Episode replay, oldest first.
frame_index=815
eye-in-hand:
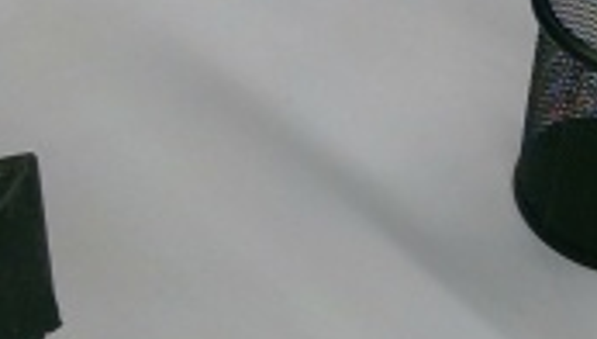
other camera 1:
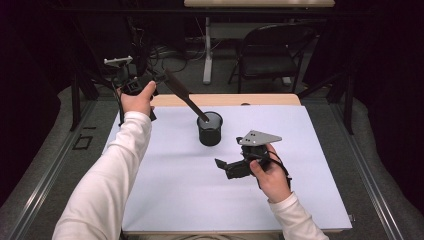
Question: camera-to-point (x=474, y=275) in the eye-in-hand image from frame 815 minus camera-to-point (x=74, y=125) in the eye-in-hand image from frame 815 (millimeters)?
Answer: -79

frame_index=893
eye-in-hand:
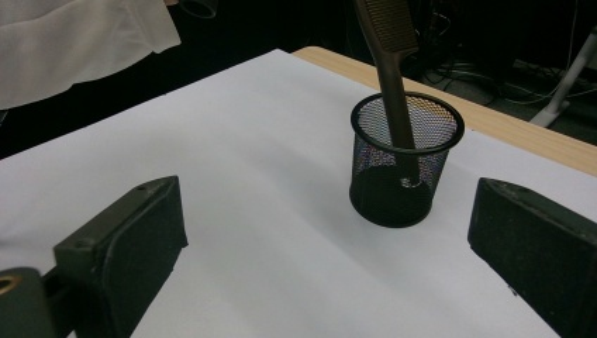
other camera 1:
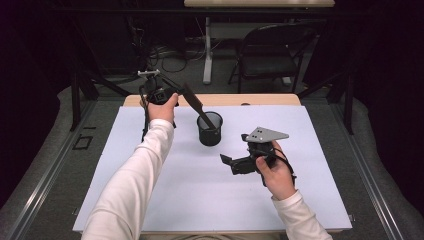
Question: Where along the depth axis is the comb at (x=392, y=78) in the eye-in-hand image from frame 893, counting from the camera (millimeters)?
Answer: 253

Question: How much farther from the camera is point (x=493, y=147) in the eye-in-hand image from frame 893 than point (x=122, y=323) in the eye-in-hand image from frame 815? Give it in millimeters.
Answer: 78

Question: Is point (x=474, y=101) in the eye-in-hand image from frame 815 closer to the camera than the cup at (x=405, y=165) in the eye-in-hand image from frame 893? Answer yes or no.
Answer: no

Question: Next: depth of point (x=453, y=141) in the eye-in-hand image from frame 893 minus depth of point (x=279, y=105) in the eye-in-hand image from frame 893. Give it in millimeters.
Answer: -236

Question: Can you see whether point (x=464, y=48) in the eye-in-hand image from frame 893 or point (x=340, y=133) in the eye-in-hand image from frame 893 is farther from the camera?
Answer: point (x=464, y=48) in the eye-in-hand image from frame 893

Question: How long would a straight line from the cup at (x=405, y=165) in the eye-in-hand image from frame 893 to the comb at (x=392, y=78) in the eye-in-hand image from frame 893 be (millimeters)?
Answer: 74

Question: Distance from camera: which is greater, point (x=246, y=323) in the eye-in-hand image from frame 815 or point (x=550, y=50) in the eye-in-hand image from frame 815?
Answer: point (x=246, y=323) in the eye-in-hand image from frame 815

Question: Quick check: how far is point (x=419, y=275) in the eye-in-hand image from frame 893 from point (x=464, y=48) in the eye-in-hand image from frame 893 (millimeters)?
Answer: 1954

